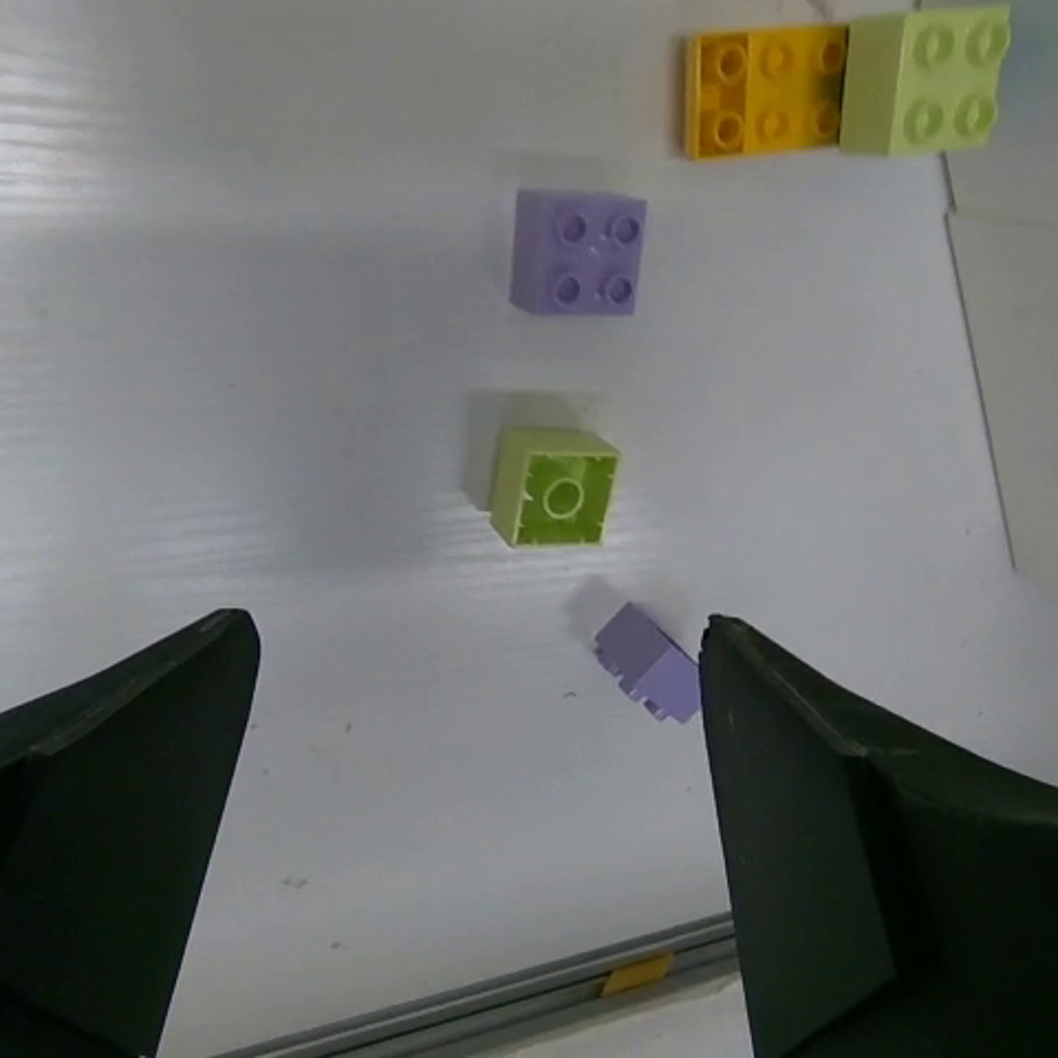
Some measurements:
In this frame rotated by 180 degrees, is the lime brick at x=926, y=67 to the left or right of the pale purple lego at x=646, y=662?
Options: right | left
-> left
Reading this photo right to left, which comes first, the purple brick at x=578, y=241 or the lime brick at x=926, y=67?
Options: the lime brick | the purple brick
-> the lime brick
